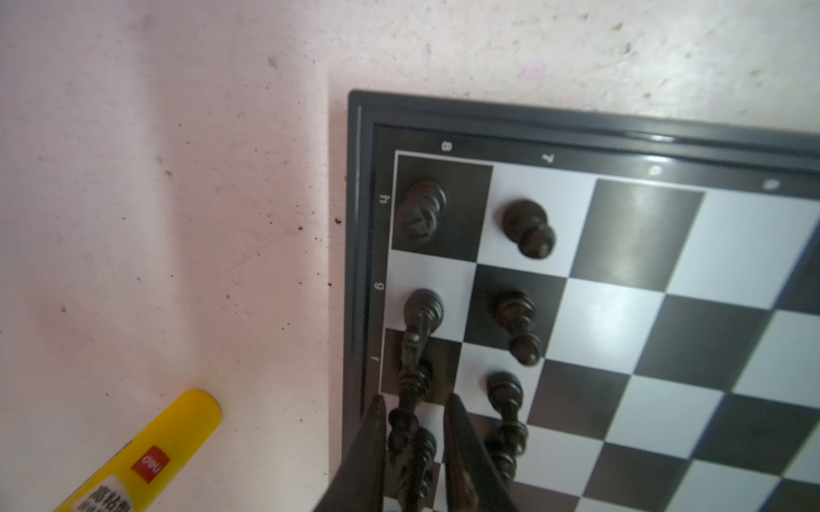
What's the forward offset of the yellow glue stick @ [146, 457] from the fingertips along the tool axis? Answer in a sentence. It's 1.3 centimeters.
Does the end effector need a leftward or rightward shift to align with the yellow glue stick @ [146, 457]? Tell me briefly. Should be left.
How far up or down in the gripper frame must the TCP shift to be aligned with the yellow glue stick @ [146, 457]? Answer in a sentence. It's 4.1 centimeters down.
